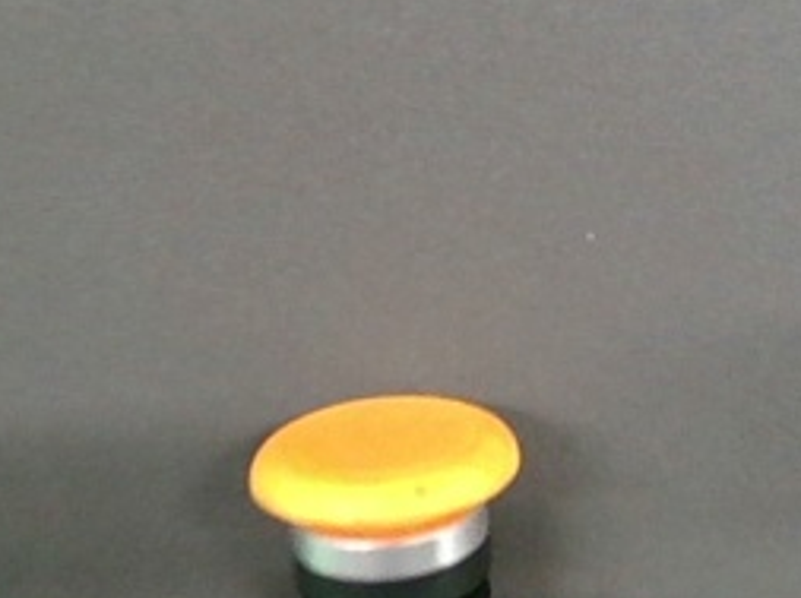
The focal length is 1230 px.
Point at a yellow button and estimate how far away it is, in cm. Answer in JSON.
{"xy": [375, 469], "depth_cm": 17.4}
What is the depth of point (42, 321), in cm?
19.9
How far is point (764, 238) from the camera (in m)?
0.191
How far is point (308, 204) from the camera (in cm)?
19.4
